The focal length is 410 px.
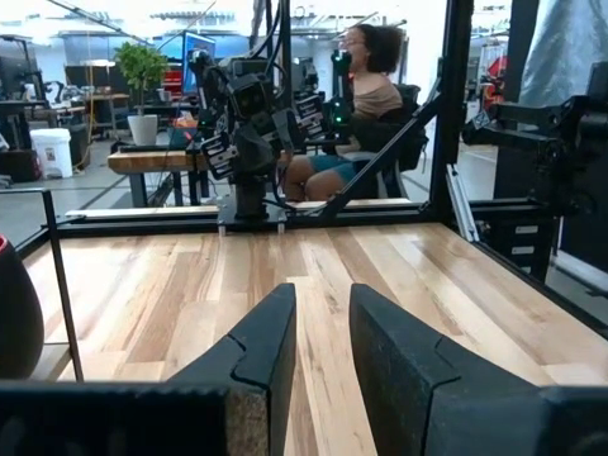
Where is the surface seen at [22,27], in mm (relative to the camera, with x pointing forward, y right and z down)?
(4329, -3066, -2184)

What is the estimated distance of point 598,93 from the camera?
2.307ft

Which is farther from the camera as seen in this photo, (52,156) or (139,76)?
(52,156)

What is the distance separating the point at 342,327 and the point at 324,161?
4.894ft

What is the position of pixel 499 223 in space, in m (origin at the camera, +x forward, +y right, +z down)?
(0.809, 0.381, -0.008)

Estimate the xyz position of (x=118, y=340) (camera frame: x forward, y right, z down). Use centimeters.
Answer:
(42.5, -19.7, 11.9)

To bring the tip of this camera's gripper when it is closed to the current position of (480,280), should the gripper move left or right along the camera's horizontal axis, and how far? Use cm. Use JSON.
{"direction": "right", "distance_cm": 23.2}

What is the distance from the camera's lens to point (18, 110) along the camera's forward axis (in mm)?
4528

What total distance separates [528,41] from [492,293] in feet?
8.496

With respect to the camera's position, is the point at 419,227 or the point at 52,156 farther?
the point at 52,156

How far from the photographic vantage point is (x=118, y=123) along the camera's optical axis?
503.2 centimetres

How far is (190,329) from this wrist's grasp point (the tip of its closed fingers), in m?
0.373

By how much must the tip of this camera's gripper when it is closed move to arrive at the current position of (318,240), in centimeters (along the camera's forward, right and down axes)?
(60.3, 1.8, 0.1)

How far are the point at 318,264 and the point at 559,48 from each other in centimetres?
248.7

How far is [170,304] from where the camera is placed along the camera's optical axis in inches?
19.66

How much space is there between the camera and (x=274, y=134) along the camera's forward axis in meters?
0.582

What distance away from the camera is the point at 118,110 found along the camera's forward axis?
4.907 metres

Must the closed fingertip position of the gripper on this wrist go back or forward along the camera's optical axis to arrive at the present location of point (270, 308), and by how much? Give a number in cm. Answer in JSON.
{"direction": "back", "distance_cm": 2.3}

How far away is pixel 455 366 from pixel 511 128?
3.332ft

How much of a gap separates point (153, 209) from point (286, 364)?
81.8 cm

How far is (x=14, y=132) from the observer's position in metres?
4.570

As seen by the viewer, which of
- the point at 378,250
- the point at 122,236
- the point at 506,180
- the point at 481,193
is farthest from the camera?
the point at 481,193

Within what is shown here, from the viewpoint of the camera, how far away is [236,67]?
61.5 cm

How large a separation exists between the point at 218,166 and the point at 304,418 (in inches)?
14.62

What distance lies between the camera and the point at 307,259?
2.077ft

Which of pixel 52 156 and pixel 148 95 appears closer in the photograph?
pixel 148 95

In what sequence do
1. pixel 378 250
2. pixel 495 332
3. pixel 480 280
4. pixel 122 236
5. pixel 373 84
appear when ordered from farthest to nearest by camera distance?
pixel 373 84 → pixel 122 236 → pixel 378 250 → pixel 480 280 → pixel 495 332
